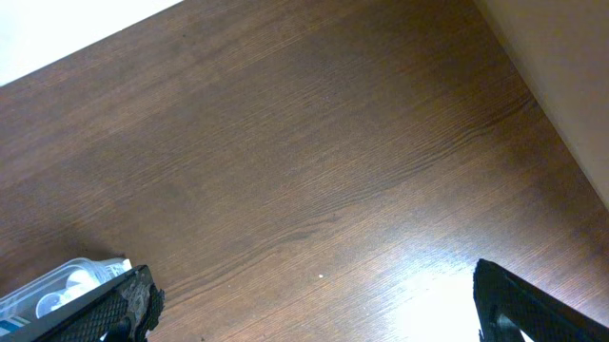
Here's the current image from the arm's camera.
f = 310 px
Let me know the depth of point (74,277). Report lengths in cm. 33.9 centimetres
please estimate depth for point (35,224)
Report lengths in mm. 442 millimetres
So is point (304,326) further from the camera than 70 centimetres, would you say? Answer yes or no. No
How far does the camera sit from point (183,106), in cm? 47.3 centimetres
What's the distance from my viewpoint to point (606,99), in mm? 406 millimetres
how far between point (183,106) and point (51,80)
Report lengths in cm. 20.9 centimetres
